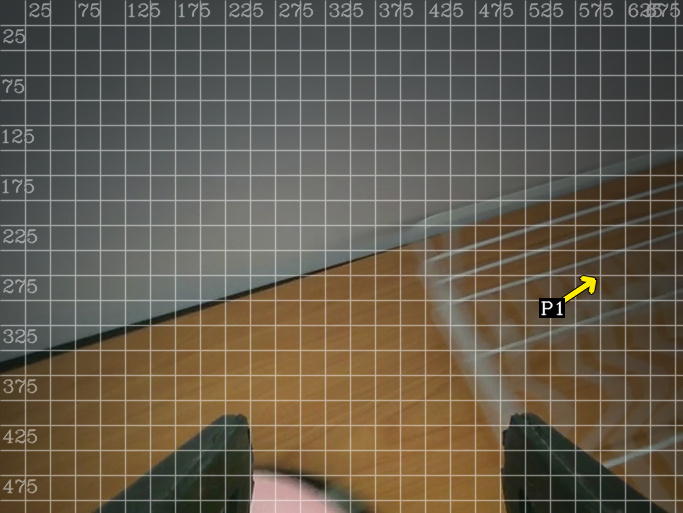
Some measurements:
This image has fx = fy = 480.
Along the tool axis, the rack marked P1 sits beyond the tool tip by 342 millimeters.
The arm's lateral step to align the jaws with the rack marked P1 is 211 millimeters right.
